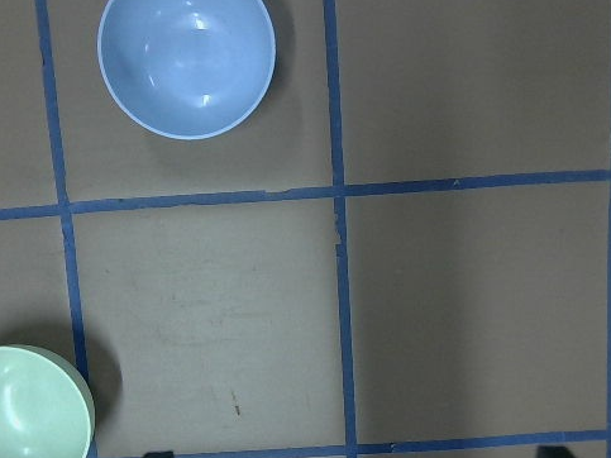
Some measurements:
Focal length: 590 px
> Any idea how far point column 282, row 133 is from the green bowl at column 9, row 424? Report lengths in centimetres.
Point column 282, row 133 and the green bowl at column 9, row 424 sit about 36.0 centimetres from each other.
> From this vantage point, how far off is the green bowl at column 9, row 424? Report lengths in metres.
The distance between the lens and the green bowl at column 9, row 424 is 0.525 metres.
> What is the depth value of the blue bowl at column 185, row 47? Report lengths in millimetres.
The estimated depth of the blue bowl at column 185, row 47 from the camera is 492 millimetres.
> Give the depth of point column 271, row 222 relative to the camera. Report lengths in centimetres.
Looking through the camera, point column 271, row 222 is about 51.8 centimetres away.
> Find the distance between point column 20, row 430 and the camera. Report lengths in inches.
Point column 20, row 430 has a depth from the camera of 20.7 inches.
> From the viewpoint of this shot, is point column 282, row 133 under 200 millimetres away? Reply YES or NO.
NO
